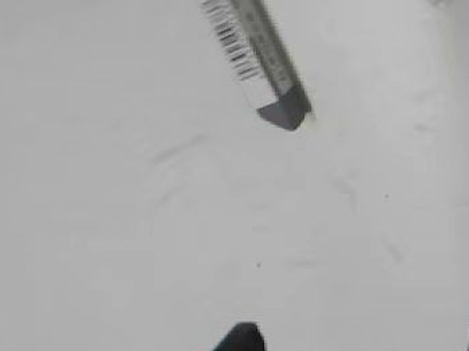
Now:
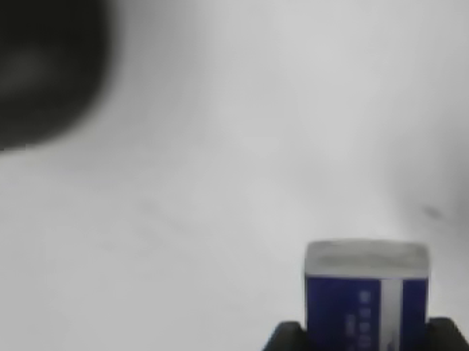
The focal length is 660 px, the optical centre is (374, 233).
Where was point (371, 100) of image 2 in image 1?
out of view
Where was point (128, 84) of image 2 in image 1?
out of view
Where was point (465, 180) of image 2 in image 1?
out of view
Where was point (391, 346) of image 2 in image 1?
moved
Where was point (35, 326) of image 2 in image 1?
out of view
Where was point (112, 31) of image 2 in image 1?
out of view
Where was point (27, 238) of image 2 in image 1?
out of view
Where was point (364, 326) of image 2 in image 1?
moved
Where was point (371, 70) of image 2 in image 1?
out of view
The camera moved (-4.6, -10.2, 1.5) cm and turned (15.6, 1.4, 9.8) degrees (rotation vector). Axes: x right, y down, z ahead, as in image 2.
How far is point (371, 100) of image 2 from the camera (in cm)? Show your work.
Match in image 1: out of view, so can't triangulate
Depth ≈ 16.2 cm
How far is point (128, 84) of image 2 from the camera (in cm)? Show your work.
Match in image 1: out of view, so can't triangulate
Depth ≈ 16.6 cm
